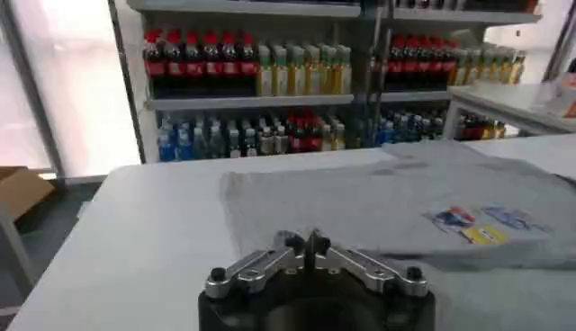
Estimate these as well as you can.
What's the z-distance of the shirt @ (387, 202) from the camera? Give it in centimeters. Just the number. 44.4
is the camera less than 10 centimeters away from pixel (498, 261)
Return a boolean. False
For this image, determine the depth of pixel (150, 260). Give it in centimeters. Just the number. 32.8
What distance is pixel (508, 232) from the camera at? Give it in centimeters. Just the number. 38.6
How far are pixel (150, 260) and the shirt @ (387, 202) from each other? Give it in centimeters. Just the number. 32.6
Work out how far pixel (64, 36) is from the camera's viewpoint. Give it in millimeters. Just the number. 1472
